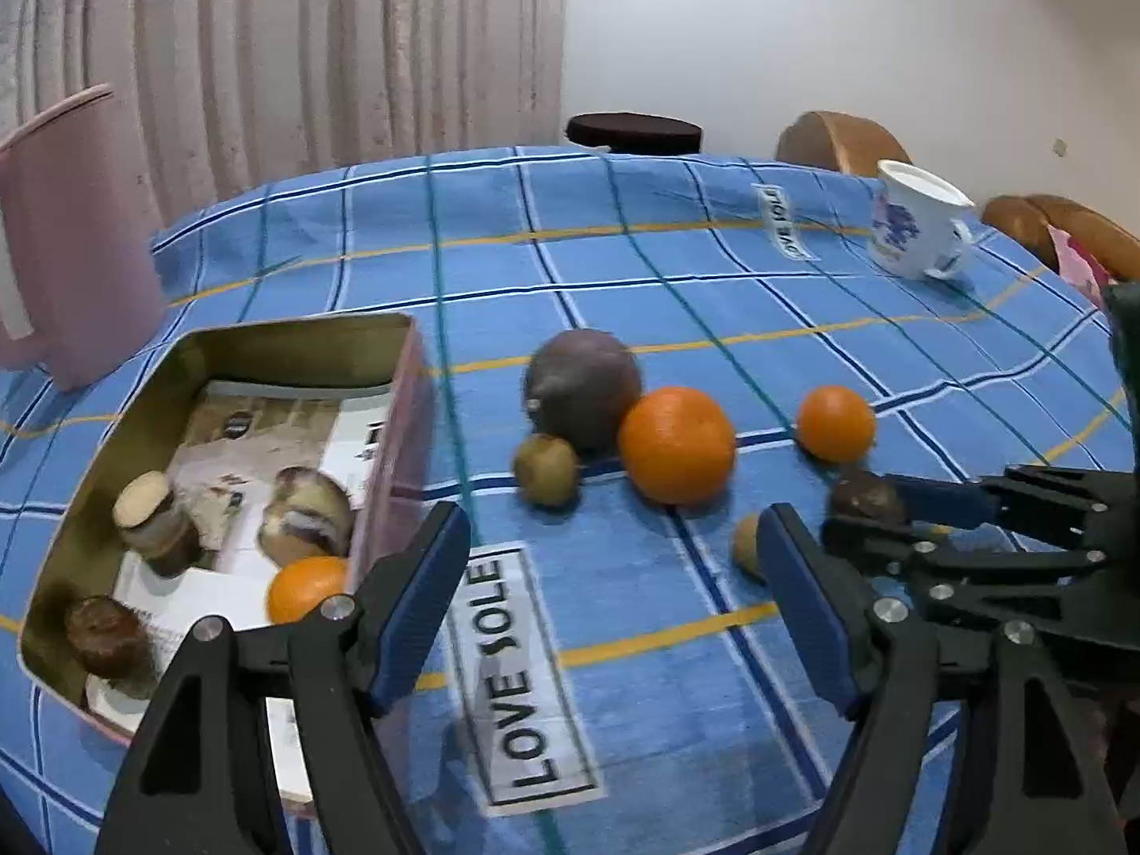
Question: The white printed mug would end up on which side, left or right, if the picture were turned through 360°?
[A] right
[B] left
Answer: A

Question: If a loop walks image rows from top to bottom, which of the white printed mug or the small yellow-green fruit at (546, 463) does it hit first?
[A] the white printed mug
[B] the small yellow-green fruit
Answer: A

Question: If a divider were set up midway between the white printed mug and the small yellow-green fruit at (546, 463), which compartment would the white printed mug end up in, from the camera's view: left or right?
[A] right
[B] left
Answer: A

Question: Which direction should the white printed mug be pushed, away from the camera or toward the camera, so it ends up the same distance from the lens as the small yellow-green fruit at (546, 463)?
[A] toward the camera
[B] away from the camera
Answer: A

